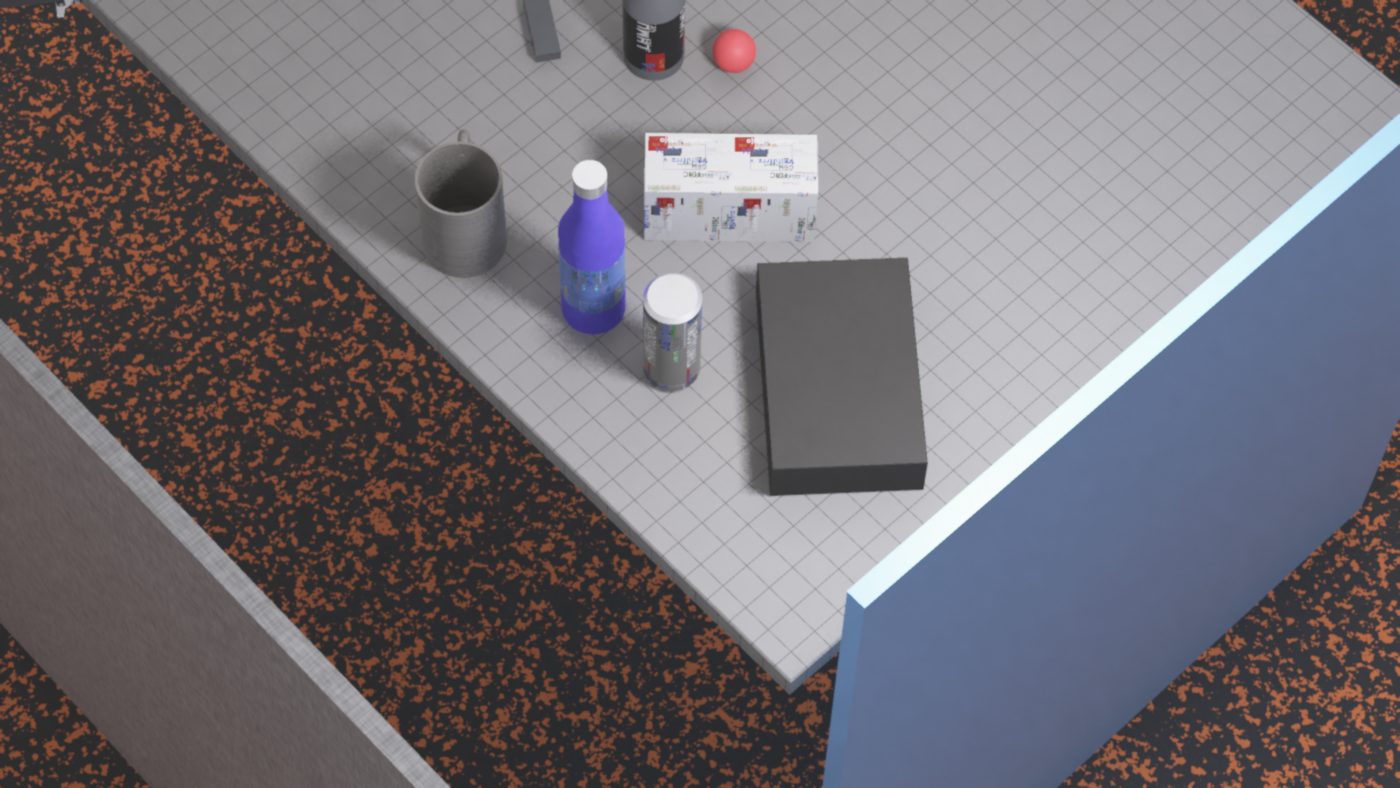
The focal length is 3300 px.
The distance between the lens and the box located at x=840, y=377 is 3.0 m.
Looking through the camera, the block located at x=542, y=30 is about 3.2 m away.
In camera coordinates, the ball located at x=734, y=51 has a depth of 3.2 m.
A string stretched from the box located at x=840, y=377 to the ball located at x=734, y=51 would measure 0.4 m.
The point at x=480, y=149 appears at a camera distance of 3.0 m.
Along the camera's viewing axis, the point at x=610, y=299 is 3.0 m out.
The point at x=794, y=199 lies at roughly 3.1 m from the camera.
